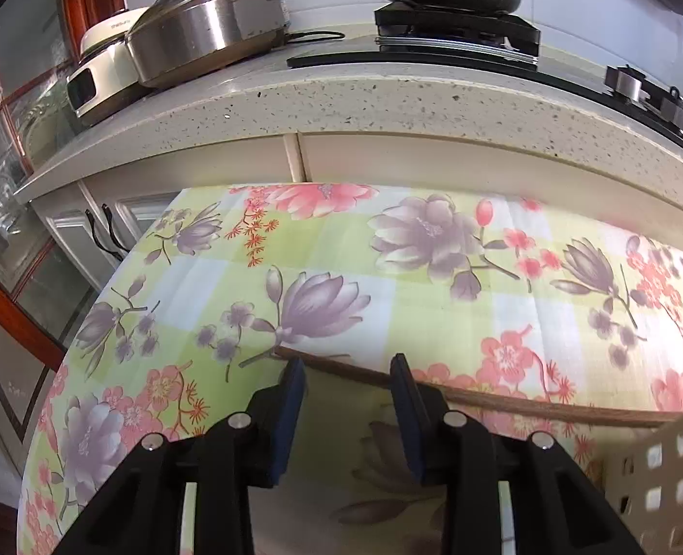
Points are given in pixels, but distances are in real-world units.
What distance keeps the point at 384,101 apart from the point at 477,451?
186mm

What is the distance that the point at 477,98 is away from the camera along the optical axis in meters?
0.144

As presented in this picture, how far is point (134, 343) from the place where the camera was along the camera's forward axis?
16.2 cm

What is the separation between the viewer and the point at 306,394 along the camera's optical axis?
13.2cm

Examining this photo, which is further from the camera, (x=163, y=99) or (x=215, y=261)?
(x=163, y=99)

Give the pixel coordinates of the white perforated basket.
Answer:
[679, 462]

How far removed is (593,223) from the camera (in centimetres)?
18.7

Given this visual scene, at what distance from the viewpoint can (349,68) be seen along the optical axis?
0.185 meters

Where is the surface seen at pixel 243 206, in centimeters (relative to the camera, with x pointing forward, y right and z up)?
(24.4, -8.4, 6.2)

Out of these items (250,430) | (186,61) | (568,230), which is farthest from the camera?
(186,61)

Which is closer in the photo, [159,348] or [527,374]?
[527,374]

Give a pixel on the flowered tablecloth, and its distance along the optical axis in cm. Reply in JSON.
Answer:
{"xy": [446, 312], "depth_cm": 15.4}

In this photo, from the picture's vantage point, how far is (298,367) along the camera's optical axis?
111mm

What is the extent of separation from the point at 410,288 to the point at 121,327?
0.200 meters

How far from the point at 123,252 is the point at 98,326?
33.7 centimetres

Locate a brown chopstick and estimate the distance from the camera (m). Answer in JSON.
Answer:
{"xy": [519, 401], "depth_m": 0.115}

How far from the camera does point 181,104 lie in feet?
0.692

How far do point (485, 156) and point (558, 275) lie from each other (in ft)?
0.323

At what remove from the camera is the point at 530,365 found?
0.126m

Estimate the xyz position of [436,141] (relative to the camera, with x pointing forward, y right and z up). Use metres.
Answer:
(0.194, 0.068, 0.099)
